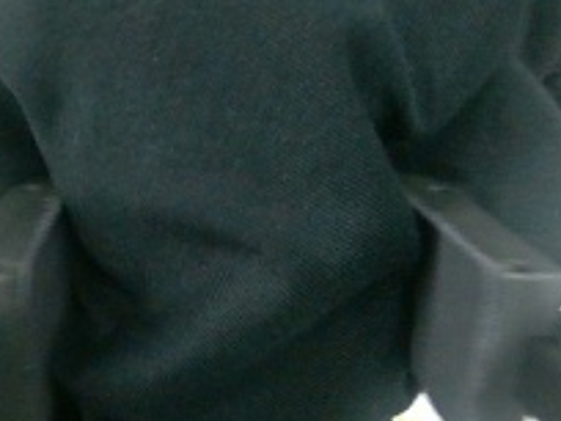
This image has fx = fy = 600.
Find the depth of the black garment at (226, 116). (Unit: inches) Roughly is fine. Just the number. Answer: 3
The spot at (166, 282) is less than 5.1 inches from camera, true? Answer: Yes
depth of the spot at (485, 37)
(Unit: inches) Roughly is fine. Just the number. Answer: 4
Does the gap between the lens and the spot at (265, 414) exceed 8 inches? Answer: No
